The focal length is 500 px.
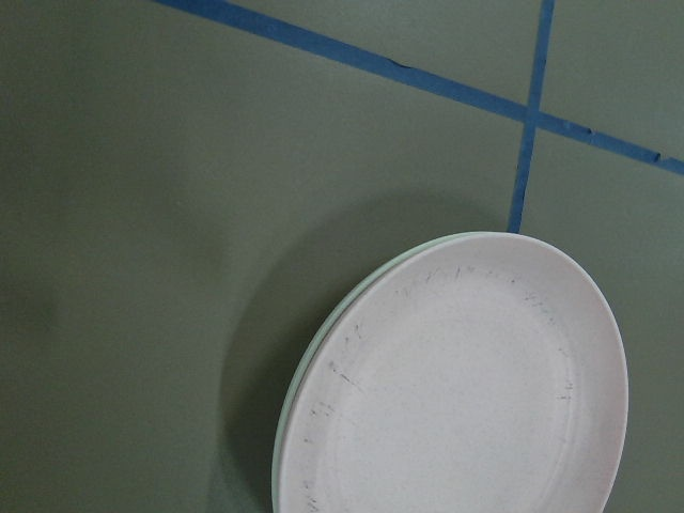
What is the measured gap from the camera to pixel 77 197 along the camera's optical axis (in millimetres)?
202

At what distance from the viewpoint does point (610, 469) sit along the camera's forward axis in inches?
12.28

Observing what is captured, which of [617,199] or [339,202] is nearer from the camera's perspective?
[339,202]

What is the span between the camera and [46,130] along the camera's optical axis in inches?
7.68

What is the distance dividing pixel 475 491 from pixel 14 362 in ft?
0.81

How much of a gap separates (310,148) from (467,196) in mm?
98

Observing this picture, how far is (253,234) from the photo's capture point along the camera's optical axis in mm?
234

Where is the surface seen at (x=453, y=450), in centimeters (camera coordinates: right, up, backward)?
(6.3, -10.8, -28.0)

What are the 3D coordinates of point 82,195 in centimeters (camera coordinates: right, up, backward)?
(-10.6, 2.6, -20.3)

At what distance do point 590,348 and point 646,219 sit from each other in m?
0.12

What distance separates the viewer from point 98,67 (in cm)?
20.1

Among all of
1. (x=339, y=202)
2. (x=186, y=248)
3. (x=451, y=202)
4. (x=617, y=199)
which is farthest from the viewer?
(x=617, y=199)

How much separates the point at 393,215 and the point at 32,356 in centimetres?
17.7

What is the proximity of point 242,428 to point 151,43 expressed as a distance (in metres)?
0.18

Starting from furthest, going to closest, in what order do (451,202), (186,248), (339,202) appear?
(451,202) > (339,202) > (186,248)

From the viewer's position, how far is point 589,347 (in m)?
0.30

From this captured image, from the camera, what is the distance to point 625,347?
1.168 feet

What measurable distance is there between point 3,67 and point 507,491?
33.0 centimetres

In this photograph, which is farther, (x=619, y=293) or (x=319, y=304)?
(x=619, y=293)

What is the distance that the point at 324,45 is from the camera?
24.0 cm

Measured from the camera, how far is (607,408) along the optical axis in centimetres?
31.1

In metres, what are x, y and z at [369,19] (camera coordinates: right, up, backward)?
(0.013, 0.120, -0.249)

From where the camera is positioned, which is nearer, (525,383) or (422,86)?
(422,86)
